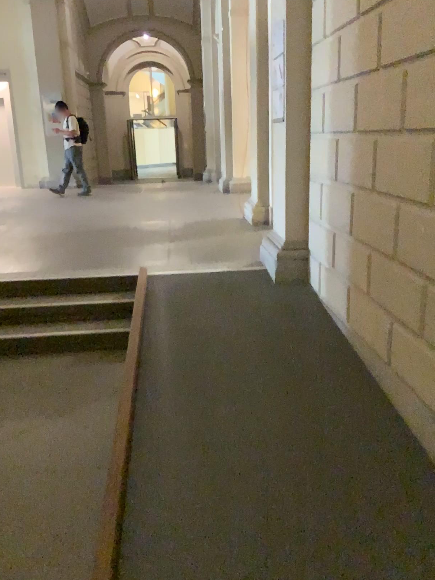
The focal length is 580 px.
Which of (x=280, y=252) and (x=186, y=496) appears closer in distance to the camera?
(x=186, y=496)

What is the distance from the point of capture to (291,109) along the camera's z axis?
447 centimetres

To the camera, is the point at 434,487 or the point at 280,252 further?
the point at 280,252

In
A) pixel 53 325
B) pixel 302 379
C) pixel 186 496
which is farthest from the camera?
pixel 53 325

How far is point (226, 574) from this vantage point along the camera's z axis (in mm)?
1834

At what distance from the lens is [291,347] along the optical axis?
336 centimetres

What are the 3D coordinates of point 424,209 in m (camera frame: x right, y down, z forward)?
(0.82, -0.32, 2.30)

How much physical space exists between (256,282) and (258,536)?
2583 mm

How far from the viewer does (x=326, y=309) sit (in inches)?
150

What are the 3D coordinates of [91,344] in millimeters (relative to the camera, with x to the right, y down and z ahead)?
(-929, 403, 4239)

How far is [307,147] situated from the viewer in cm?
420

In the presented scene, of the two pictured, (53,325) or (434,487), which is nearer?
(434,487)

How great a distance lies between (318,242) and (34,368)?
2123 millimetres

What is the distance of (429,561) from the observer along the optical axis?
1859 millimetres

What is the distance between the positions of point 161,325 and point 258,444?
4.55 ft

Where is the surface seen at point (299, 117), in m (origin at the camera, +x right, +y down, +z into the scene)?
(0.61, -1.28, 4.31)

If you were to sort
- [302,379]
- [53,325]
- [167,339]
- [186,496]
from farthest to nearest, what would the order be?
[53,325] → [167,339] → [302,379] → [186,496]

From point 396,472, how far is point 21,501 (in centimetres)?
157

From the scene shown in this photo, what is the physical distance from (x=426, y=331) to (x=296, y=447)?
2.38 ft

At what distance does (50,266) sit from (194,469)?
3.00m

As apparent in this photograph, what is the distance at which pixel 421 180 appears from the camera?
232 centimetres

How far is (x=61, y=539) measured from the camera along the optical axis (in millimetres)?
2195

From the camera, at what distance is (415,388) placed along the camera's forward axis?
244cm
